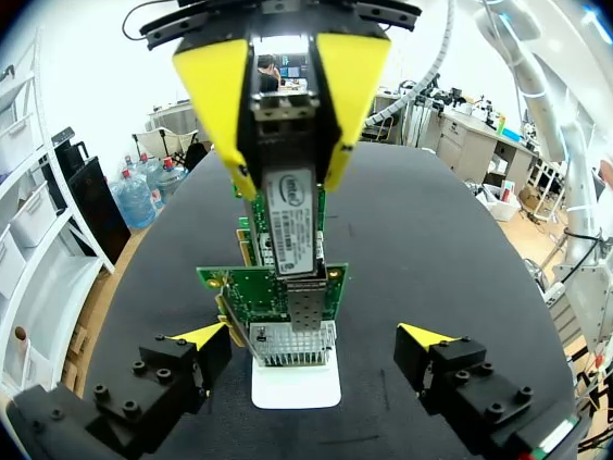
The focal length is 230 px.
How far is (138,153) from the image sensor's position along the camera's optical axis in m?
1.714

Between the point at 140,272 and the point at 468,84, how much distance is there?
3647 mm

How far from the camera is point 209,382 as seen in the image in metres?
0.070

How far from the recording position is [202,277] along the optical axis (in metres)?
0.097

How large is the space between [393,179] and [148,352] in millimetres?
504

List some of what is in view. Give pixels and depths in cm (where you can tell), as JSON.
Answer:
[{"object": "white stand", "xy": [295, 388], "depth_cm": 17.0}, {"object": "optical module", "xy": [290, 223]}, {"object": "end card", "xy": [263, 288], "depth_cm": 10.5}]

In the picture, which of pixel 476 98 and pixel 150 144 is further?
pixel 476 98

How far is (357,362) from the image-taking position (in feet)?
0.630

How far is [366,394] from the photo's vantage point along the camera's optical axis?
0.545ft

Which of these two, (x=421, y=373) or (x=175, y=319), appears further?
(x=175, y=319)

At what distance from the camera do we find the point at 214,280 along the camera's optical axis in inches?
3.90

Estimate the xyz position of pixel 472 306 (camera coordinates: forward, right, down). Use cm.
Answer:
(23.1, 21.9, 9.7)

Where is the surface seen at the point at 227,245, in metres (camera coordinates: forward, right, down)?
(0.315, -0.113, 0.021)

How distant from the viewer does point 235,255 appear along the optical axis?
0.987ft

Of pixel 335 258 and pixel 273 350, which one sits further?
pixel 335 258

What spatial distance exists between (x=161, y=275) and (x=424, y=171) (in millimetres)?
601

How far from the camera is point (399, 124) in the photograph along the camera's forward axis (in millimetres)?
2310

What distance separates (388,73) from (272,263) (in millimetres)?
3037
